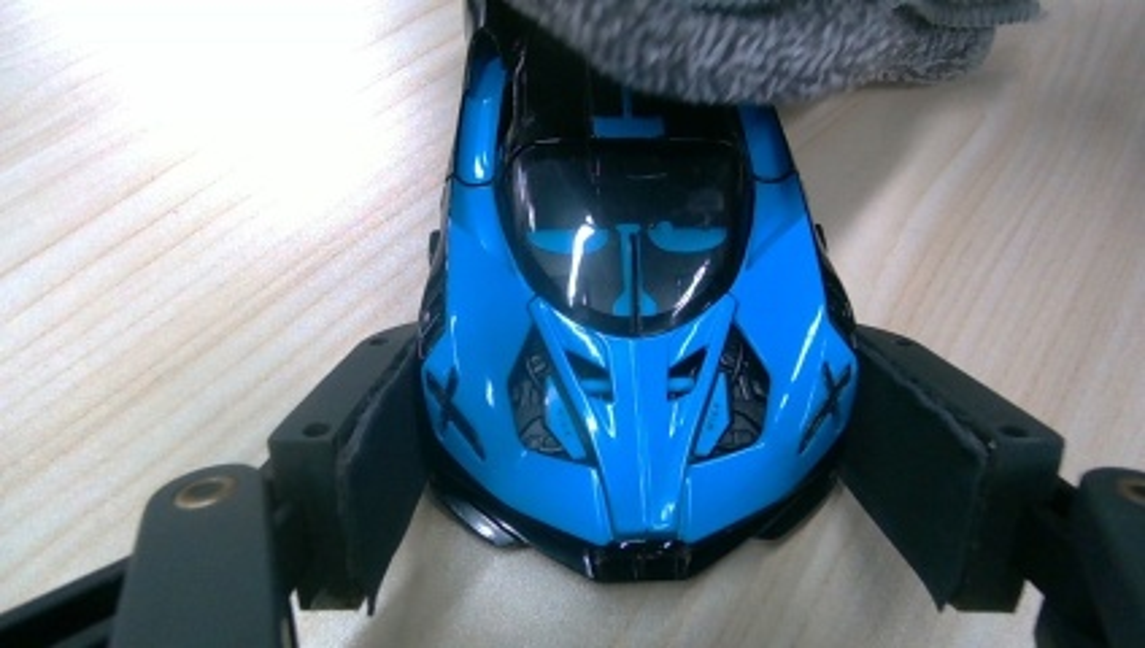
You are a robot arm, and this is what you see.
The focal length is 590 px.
Operator: In terms of width, is the blue car smaller than 1.1 in?
Robot: No.
Operator: Direction in the image for moving the blue car to the grey terry cloth at (698,49)? Answer up or down.
Robot: Up.
